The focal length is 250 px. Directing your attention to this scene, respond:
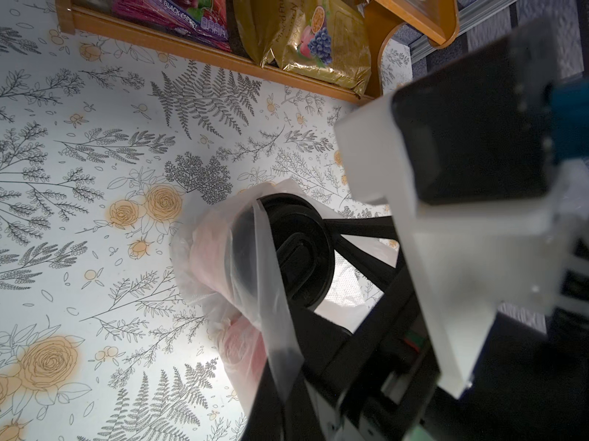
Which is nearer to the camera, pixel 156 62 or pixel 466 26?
pixel 156 62

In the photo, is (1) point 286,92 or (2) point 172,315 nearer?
(2) point 172,315

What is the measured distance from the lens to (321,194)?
1.430ft

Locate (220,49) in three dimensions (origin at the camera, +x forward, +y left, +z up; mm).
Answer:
(313, 97, 208)

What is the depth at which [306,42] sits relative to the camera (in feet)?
1.19

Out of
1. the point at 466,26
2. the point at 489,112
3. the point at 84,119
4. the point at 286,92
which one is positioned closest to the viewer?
the point at 489,112

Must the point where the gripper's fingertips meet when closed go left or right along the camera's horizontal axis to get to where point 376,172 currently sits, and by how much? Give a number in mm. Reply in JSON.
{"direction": "right", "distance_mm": 25}

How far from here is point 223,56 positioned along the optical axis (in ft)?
1.01

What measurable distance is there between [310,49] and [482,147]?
39.8 cm

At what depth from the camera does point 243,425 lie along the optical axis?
323 mm

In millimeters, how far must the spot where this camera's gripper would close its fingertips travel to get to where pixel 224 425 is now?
299

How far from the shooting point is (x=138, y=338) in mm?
255

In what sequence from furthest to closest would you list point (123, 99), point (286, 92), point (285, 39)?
point (286, 92) > point (285, 39) > point (123, 99)

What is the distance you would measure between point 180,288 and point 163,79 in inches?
9.29

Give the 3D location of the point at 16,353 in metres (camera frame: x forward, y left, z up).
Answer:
(0.198, 0.242, -0.109)

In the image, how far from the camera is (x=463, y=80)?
0.04 metres

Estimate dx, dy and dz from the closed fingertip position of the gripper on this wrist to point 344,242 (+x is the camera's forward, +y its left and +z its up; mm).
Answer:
(84, -41, 36)

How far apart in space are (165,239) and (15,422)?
186 mm

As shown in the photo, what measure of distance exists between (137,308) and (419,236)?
29.5cm

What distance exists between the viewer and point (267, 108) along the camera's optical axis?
37.6cm

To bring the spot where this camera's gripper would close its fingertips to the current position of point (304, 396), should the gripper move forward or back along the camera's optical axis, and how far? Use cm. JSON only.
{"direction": "back", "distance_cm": 2.4}

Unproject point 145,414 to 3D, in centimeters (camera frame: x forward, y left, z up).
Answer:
(25.6, 16.1, -19.5)

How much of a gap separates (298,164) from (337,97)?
14.9cm

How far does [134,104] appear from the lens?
26.5 centimetres

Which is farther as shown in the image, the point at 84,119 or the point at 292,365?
the point at 84,119

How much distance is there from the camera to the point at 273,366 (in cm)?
8.1

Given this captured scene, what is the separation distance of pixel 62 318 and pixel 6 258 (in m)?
0.07
